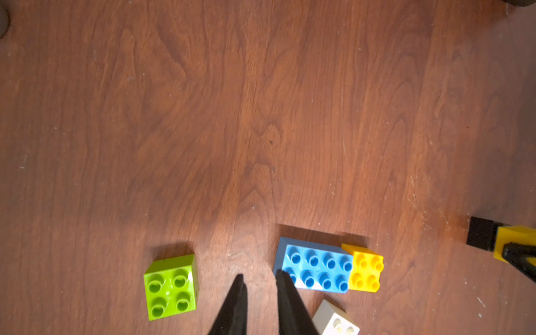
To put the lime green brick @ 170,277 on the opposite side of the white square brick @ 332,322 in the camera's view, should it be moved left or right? Right.
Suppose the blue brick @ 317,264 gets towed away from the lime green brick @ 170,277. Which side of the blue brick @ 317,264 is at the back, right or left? Left.
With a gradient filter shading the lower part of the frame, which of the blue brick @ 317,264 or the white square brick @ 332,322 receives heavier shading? The white square brick.
